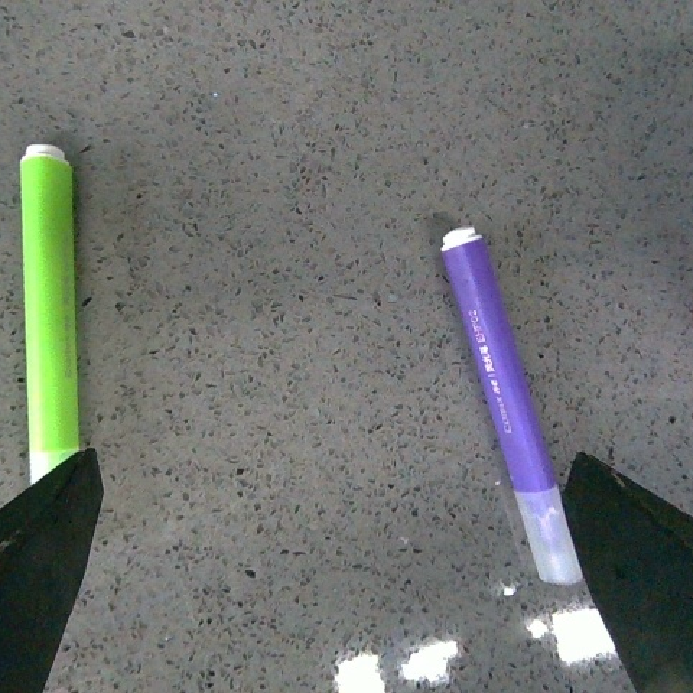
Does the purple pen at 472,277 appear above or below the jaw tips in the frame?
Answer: In the frame, the purple pen at 472,277 is above the jaw tips.
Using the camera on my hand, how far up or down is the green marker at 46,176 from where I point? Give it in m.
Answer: 0.026 m up relative to the gripper axis.
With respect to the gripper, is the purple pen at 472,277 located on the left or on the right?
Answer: Easy: right.
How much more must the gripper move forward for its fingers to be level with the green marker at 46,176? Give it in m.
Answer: 0.114 m along the approach axis.
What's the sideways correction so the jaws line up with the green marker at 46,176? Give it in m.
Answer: Roughly 0.083 m to the left for the green marker at 46,176.
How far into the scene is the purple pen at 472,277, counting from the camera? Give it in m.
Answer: Close to 0.201 m.
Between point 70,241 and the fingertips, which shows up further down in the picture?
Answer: The fingertips are further down in the picture.
